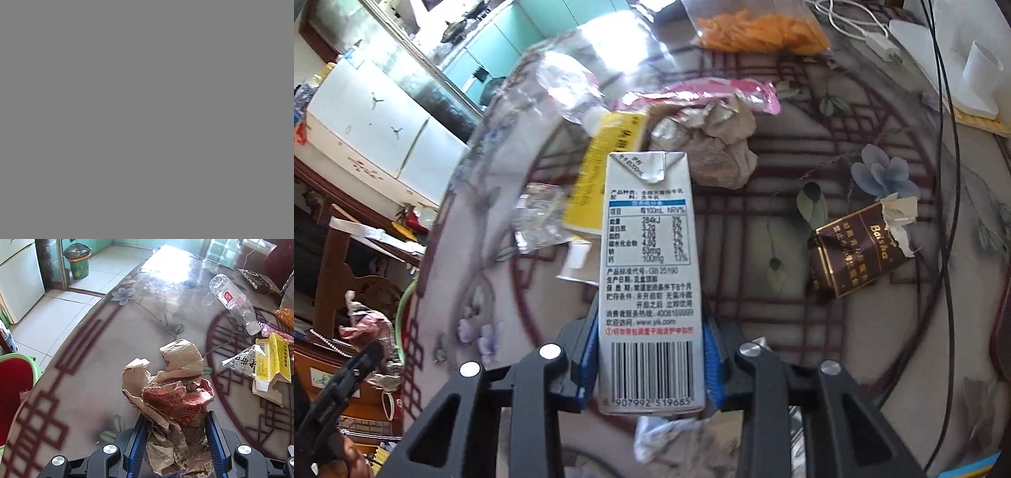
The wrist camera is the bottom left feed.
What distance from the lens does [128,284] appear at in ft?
1.332

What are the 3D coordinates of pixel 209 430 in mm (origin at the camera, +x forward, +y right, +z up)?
(96, 37, -44)

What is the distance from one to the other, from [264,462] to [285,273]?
1.191 metres

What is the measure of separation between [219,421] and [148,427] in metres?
0.171

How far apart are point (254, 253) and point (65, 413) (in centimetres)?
120.9

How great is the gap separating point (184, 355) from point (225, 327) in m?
0.285

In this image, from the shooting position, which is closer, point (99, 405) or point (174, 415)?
point (174, 415)

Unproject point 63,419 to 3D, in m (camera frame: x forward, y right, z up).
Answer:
(0.218, -0.119, -0.081)

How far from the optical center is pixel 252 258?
0.831 m

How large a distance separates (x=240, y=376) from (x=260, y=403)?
62 mm

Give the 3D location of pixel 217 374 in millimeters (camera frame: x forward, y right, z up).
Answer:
(277, 117, -26)

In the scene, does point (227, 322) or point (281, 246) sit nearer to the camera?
point (227, 322)

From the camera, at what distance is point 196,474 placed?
9.3cm

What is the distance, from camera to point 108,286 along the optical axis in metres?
1.678

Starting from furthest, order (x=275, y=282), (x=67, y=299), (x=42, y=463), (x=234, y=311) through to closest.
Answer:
1. (x=67, y=299)
2. (x=275, y=282)
3. (x=234, y=311)
4. (x=42, y=463)

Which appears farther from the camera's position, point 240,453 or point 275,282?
point 275,282

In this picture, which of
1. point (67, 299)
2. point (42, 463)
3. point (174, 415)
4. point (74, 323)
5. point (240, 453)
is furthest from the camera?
point (67, 299)

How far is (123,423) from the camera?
0.222 metres

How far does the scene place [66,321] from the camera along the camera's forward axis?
4.481 ft

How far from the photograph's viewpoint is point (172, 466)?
9.7 cm

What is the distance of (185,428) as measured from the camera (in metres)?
0.102

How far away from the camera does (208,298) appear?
1.329 feet

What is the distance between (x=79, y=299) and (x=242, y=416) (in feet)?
5.450
